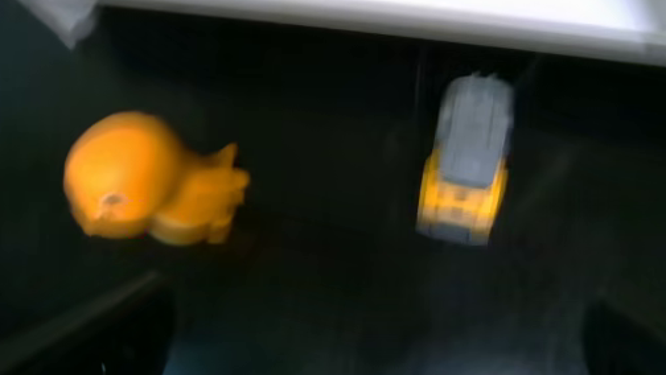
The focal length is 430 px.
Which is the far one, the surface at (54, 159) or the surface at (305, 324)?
The surface at (54, 159)
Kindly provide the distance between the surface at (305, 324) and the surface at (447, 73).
25 centimetres
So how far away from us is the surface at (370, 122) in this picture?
38 centimetres
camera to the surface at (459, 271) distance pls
33 centimetres
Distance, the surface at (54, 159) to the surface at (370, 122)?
30 centimetres
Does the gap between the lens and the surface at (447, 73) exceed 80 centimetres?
No
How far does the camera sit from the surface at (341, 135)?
38 centimetres
